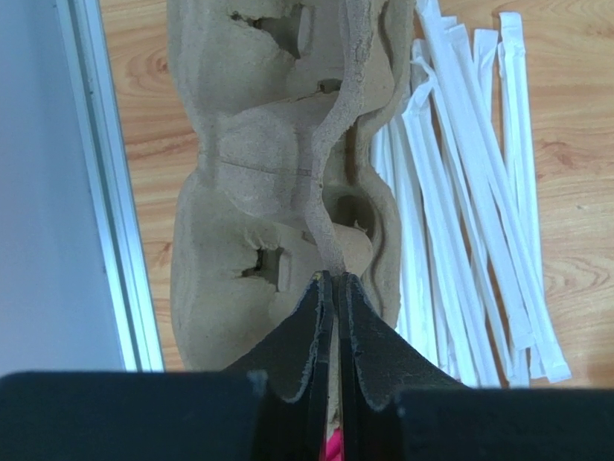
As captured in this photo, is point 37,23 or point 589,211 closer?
point 589,211

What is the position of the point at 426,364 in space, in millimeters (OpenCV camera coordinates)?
(20, 23, 81)

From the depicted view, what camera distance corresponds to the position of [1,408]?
3.3 centimetres

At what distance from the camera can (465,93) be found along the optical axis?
11.58 inches

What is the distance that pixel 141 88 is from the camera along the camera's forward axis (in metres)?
0.333

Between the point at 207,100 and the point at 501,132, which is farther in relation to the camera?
the point at 501,132

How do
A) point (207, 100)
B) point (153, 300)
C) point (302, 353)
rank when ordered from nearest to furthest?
1. point (302, 353)
2. point (207, 100)
3. point (153, 300)

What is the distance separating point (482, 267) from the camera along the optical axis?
30.8 cm

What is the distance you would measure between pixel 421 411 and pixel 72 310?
1.286 feet

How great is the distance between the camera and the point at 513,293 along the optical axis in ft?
1.016

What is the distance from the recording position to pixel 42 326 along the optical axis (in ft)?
1.124

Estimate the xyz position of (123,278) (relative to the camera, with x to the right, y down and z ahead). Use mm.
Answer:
(-153, 40, 414)

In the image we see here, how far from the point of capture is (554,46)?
290mm

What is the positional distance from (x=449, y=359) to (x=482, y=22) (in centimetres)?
22.0

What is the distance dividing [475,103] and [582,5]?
88 millimetres

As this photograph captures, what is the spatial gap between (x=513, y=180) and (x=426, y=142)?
0.205 feet

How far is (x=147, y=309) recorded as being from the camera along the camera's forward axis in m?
0.371
